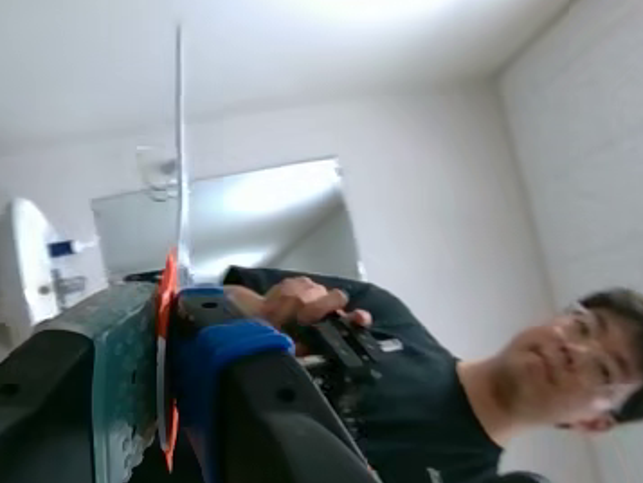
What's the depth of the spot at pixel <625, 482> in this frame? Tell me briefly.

Roughly 2.63 metres from the viewpoint.

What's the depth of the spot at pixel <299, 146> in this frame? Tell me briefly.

Roughly 2.68 metres from the viewpoint.

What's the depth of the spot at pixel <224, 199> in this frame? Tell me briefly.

Roughly 2.74 metres from the viewpoint.

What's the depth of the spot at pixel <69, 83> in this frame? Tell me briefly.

Roughly 2.07 metres from the viewpoint.

